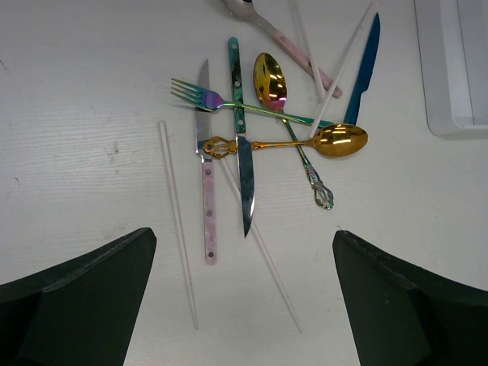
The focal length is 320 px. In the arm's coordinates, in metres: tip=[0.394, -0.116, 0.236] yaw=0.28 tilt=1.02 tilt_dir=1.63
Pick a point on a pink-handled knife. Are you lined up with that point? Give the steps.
Pink-handled knife: at (203, 117)
Going straight down, the gripper lands at: (188, 233)
Offset right in the image ≈ 0.012 m
Offset up in the image ≈ 0.132 m
Image right, in the arm's axes = (cos(yaw), sin(yaw)) = (cos(0.28), sin(0.28)) = (0.961, 0.276)
Image up, in the arm's axes = (-sin(yaw), cos(yaw)) = (-0.276, 0.961)
Move = offset right * image right + offset up * image up = 0.012 * (0.961, 0.276) + 0.132 * (-0.276, 0.961) = (-0.025, 0.130) m
Target = tip + move = (0.394, -0.116) + (-0.025, 0.130) = (0.369, 0.014) m
Length of the move = sqrt((-0.025)^2 + 0.130^2) = 0.132 m
Lined up (within 0.02 m)? 0.132 >= 0.02, so no
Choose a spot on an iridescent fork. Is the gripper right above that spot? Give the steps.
Iridescent fork: at (206, 99)
Going straight down, the gripper lands at: (188, 233)
Offset right in the image ≈ 0.014 m
Offset up in the image ≈ 0.150 m
Image right, in the arm's axes = (cos(yaw), sin(yaw)) = (cos(0.28), sin(0.28)) = (0.961, 0.276)
Image up, in the arm's axes = (-sin(yaw), cos(yaw)) = (-0.276, 0.961)
Move = offset right * image right + offset up * image up = 0.014 * (0.961, 0.276) + 0.150 * (-0.276, 0.961) = (-0.028, 0.148) m
Target = tip + move = (0.394, -0.116) + (-0.028, 0.148) = (0.366, 0.032) m
Length of the move = sqrt((-0.028)^2 + 0.148^2) = 0.151 m
Lined up (within 0.02 m)? 0.151 >= 0.02, so no
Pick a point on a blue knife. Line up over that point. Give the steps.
Blue knife: at (365, 75)
Going straight down, the gripper lands at: (188, 233)
Offset right in the image ≈ 0.229 m
Offset up in the image ≈ 0.214 m
Image right, in the arm's axes = (cos(yaw), sin(yaw)) = (cos(0.28), sin(0.28)) = (0.961, 0.276)
Image up, in the arm's axes = (-sin(yaw), cos(yaw)) = (-0.276, 0.961)
Move = offset right * image right + offset up * image up = 0.229 * (0.961, 0.276) + 0.214 * (-0.276, 0.961) = (0.161, 0.269) m
Target = tip + move = (0.394, -0.116) + (0.161, 0.269) = (0.555, 0.153) m
Length of the move = sqrt(0.161^2 + 0.269^2) = 0.313 m
Lined up to begin with (within 0.02 m)? 0.313 >= 0.02, so no
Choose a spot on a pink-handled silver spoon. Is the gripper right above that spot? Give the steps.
Pink-handled silver spoon: at (244, 15)
Going straight down, the gripper lands at: (188, 233)
Offset right in the image ≈ 0.056 m
Offset up in the image ≈ 0.257 m
Image right, in the arm's axes = (cos(yaw), sin(yaw)) = (cos(0.28), sin(0.28)) = (0.961, 0.276)
Image up, in the arm's axes = (-sin(yaw), cos(yaw)) = (-0.276, 0.961)
Move = offset right * image right + offset up * image up = 0.056 * (0.961, 0.276) + 0.257 * (-0.276, 0.961) = (-0.017, 0.262) m
Target = tip + move = (0.394, -0.116) + (-0.017, 0.262) = (0.377, 0.146) m
Length of the move = sqrt((-0.017)^2 + 0.262^2) = 0.263 m
Lined up (within 0.02 m)? 0.263 >= 0.02, so no
